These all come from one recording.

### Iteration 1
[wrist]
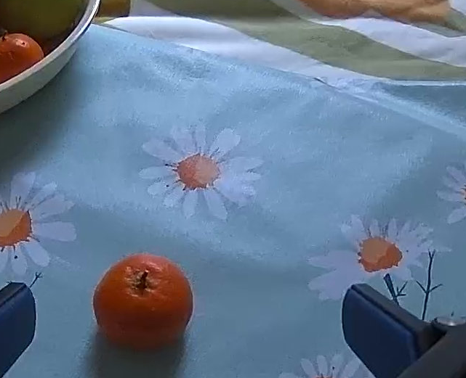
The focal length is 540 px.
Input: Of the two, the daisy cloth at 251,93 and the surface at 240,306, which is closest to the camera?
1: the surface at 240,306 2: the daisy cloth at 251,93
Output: 1
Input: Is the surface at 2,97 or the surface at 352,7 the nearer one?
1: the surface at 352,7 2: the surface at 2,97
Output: 2

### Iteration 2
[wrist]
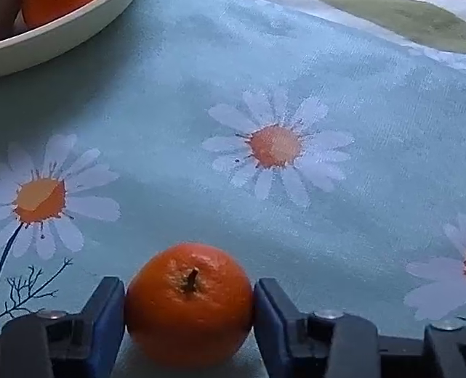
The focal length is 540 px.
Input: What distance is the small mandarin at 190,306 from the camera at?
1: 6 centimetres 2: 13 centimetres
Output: 2

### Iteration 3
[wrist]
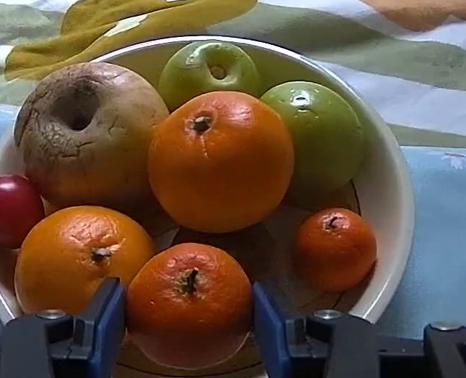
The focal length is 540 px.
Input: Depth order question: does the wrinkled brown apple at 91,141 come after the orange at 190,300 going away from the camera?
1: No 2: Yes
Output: 2
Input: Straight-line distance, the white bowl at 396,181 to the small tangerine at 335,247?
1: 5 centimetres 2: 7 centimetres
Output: 1
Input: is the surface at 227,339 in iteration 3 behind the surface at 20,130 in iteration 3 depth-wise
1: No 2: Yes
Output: 1
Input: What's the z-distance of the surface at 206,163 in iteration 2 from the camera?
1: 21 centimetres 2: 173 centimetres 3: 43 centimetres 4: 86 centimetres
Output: 1
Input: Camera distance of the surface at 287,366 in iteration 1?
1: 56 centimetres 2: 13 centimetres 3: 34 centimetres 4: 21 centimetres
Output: 4
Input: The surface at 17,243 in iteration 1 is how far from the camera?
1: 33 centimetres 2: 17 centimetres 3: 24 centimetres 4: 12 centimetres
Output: 3
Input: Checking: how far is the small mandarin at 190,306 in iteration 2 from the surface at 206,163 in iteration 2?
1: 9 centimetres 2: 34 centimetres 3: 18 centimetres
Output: 1
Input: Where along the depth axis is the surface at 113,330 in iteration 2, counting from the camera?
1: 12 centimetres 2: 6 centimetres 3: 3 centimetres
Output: 1
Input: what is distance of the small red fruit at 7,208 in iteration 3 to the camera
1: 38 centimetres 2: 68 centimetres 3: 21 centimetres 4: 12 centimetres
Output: 3
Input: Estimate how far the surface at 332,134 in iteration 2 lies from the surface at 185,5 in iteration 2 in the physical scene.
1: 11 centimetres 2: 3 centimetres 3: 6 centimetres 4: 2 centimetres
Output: 1
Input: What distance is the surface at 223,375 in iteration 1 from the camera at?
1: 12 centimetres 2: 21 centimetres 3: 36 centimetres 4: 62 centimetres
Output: 2
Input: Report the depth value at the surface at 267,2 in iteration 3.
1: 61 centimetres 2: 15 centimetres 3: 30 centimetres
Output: 1
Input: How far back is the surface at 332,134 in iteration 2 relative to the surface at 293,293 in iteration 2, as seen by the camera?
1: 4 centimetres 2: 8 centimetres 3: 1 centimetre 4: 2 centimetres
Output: 1
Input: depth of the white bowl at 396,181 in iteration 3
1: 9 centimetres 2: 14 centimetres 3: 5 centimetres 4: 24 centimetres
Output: 4
